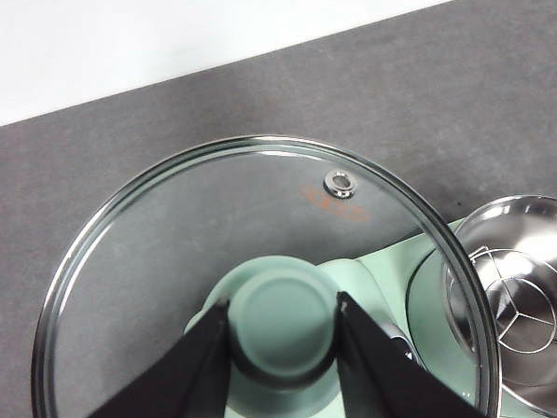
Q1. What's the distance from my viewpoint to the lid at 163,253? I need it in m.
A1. 0.165 m

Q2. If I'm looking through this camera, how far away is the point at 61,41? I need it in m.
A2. 0.441 m

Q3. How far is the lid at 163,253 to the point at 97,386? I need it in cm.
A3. 5.1 cm

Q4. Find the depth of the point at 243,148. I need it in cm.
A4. 16.8 cm

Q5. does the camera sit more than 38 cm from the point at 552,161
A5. yep

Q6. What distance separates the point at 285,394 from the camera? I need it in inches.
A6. 4.4 in

